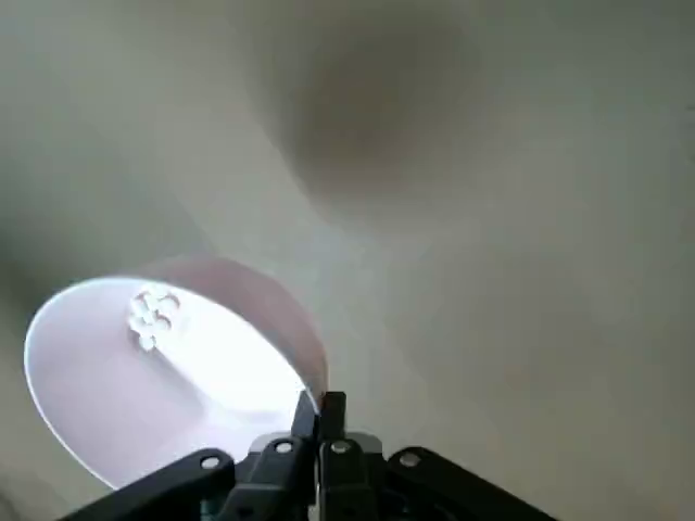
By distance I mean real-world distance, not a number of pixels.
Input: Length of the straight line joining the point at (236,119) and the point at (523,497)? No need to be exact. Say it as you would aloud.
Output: thirty-nine centimetres
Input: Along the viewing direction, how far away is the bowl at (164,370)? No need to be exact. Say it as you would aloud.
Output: nineteen centimetres
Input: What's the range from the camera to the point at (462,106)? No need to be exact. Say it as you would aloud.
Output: twenty-four centimetres
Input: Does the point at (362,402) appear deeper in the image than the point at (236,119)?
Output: yes
